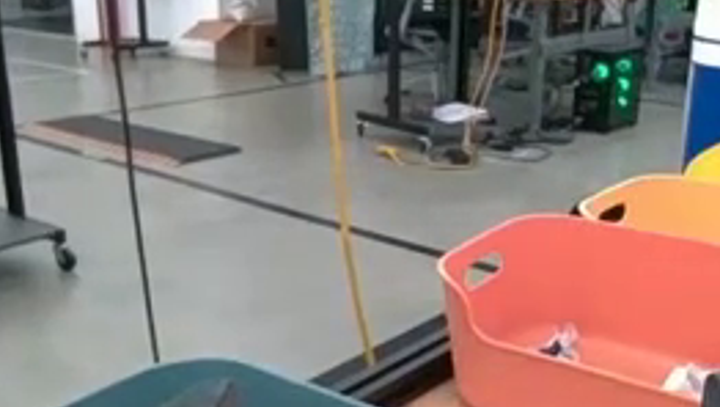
viewer distance to the point at (x=251, y=268) ... 254 centimeters
the point at (x=405, y=72) camera depth ... 457 centimeters
the point at (x=158, y=290) camera depth ... 239 centimeters
front-most of the point at (x=542, y=292), the point at (x=278, y=243) ... the point at (x=542, y=292)
the point at (x=710, y=356) range from camera ... 51 centimeters
the point at (x=267, y=127) range from camera ... 407 centimeters
